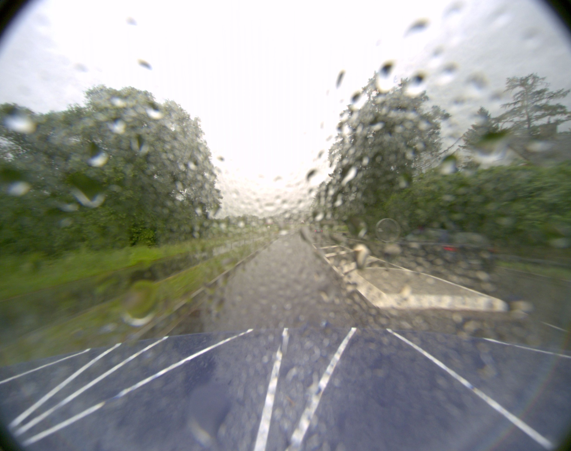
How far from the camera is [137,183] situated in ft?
73.0

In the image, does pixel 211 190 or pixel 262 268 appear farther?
pixel 211 190

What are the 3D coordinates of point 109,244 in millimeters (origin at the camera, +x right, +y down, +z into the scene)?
(-16223, 1570, 18330)

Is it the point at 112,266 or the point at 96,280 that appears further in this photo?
the point at 112,266

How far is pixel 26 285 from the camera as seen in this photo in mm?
5396

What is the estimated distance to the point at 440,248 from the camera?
22.5ft

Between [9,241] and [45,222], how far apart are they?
411 cm

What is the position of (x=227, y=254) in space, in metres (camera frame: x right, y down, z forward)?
(-3.11, 1.40, 10.53)

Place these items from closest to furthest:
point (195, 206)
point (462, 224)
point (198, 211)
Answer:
1. point (462, 224)
2. point (195, 206)
3. point (198, 211)

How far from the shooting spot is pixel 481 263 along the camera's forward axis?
5069mm

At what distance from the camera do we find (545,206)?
8162mm

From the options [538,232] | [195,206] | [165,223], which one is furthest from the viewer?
[195,206]

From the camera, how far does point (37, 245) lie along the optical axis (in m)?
17.6

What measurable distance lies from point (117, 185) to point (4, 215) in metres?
9.70

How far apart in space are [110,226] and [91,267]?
13.0 metres

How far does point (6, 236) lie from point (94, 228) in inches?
420

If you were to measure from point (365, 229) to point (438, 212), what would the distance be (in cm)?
1523

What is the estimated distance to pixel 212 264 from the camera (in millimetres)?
8140

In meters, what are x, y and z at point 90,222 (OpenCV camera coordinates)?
(-17.55, -0.45, 17.91)

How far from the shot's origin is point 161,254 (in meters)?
10.9

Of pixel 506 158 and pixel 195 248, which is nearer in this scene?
pixel 195 248

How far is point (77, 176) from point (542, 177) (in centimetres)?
3416

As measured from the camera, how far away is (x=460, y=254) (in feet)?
18.6
